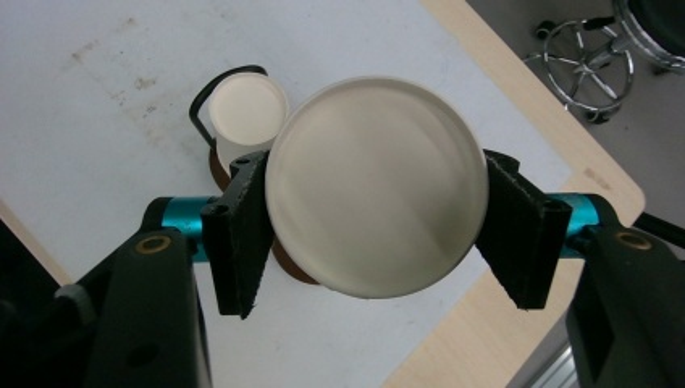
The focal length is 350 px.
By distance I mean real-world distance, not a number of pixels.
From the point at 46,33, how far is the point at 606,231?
51.1 centimetres

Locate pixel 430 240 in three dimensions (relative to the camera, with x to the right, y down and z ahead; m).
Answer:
(0.024, 0.013, 0.096)

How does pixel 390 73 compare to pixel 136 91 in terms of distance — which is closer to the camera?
pixel 136 91

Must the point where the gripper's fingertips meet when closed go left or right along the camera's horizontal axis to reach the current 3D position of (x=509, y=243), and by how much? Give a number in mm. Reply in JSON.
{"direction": "right", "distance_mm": 33}

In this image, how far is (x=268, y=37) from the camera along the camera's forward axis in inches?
16.17

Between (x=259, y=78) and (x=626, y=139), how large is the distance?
150.8cm

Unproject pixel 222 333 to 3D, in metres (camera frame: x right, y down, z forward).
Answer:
(-0.119, 0.140, 0.348)

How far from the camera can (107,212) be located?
1.153 feet

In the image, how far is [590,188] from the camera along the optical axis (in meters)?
0.446

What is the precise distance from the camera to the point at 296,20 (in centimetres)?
42.0

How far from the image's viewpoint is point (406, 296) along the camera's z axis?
0.382 m

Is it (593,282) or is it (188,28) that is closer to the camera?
(593,282)

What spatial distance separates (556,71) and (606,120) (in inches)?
9.55

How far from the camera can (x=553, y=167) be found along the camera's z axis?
437 mm

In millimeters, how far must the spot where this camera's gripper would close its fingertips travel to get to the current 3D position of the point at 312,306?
279

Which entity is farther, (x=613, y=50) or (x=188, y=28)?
(x=613, y=50)

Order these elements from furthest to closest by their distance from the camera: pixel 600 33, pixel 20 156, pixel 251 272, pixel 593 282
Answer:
1. pixel 600 33
2. pixel 20 156
3. pixel 251 272
4. pixel 593 282

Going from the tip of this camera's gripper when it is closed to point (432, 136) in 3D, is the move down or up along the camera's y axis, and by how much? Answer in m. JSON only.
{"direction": "up", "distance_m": 0.022}

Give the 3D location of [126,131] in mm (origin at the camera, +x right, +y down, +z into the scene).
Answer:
(-227, -65, 368)

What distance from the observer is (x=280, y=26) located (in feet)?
1.363

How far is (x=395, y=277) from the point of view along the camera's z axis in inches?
3.76

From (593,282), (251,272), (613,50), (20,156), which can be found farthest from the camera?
(613,50)

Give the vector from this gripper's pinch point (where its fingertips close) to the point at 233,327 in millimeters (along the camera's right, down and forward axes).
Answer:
(-118, 127, 238)

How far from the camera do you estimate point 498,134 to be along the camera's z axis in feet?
1.420

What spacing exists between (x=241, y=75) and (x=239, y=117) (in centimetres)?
3.1

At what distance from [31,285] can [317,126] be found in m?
0.395

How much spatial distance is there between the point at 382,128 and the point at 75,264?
37.2cm
